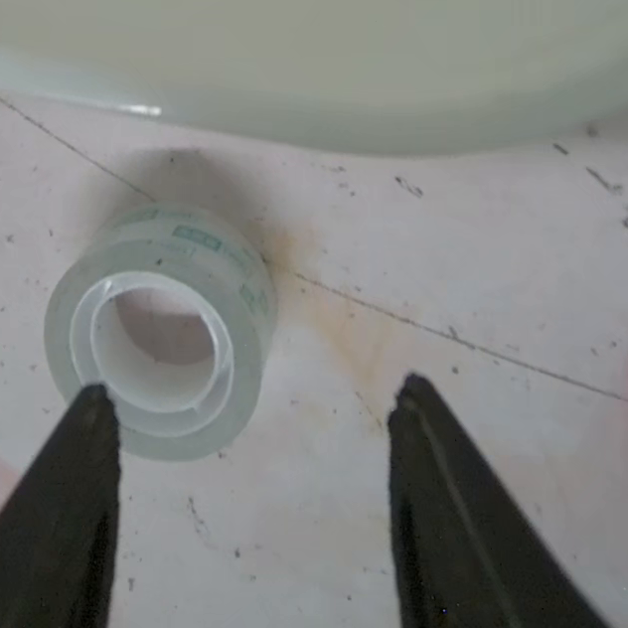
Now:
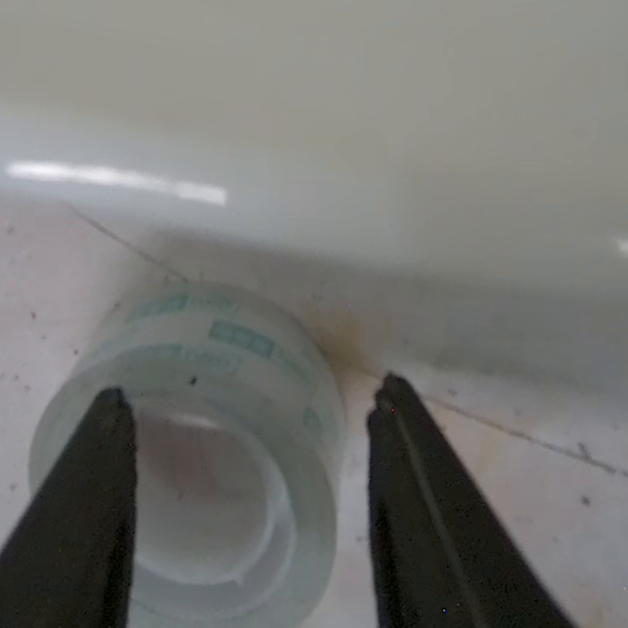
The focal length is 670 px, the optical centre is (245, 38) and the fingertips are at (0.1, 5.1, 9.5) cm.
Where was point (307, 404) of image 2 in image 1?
[243, 283]
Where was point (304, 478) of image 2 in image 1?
[241, 333]
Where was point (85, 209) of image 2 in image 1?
[92, 152]
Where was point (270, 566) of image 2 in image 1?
[218, 395]
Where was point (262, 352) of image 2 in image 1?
[212, 246]
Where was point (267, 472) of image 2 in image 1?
[215, 325]
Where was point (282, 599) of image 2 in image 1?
[226, 417]
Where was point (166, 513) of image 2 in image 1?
[147, 373]
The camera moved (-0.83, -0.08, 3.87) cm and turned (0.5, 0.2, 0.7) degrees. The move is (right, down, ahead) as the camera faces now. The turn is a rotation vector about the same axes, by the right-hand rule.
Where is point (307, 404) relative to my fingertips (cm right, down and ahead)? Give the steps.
Same point in image 1: (243, 283)
Lens distortion: small
Without the rotation = (243, 283) rotated by (-0.5, -0.2, -0.7) degrees = (244, 290)
Shift in y = 290 - 404 = -114 px
Pixels from centre = 290 - 38 = 252 px
Depth = (focal length × move down - pixels from centre × move ahead) / shift = (670 × (-0.08) - 252 × 3.87) / (-114) = (-53.6 - 975.24) / (-114) = -1028.84 / (-114) = 9.0 cm
Right of the camera ≈ 0.8 cm
Down from the camera ≈ 4.6 cm
Offset = (right, down, depth) - fingertips = (0.8, 4.6, 9.0) - (0.1, 5.1, 9.5) = (0.7, -0.5, -0.5) cm
Would closing now pinch that exact spot? yes
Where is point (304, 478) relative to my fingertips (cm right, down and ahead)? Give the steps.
Same point in image 1: (241, 333)
Lens distortion: small
Without the rotation = (241, 333) rotated by (-0.5, -0.2, -0.7) degrees = (242, 340)
Shift in y = 340 - 478 = -138 px
Pixels from centre = 340 - 38 = 302 px
Depth = (focal length × move down - pixels from centre × move ahead) / shift = (670 × (-0.08) - 302 × 3.87) / (-138) = (-53.6 - 1168.74) / (-138) = -1222.34 / (-138) = 8.9 cm
Right of the camera ≈ 0.8 cm
Down from the camera ≈ 5.4 cm
Offset = (right, down, depth) - fingertips = (0.8, 5.4, 8.9) - (0.1, 5.1, 9.5) = (0.7, 0.3, -0.6) cm
Would closing now pinch that exact spot? yes
